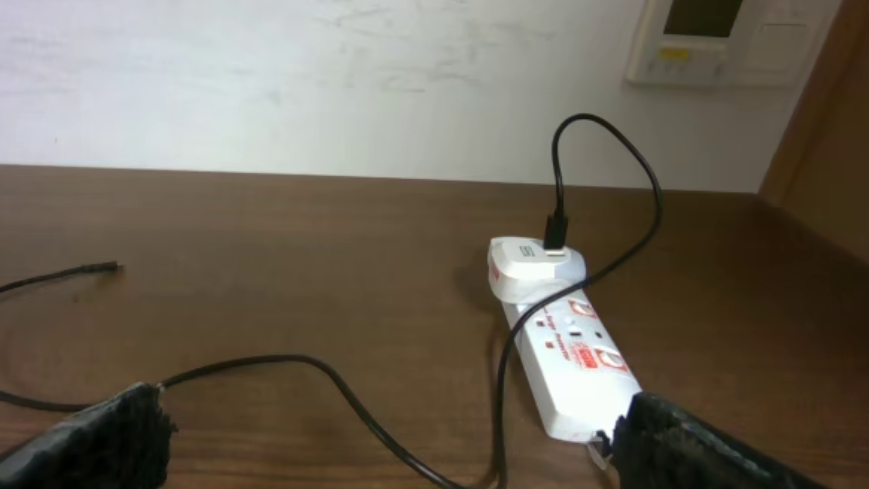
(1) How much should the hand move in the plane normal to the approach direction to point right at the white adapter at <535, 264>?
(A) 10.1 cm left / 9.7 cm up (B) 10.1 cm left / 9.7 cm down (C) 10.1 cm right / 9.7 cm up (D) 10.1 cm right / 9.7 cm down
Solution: (D)
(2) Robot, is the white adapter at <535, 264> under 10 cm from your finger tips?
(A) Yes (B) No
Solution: (B)
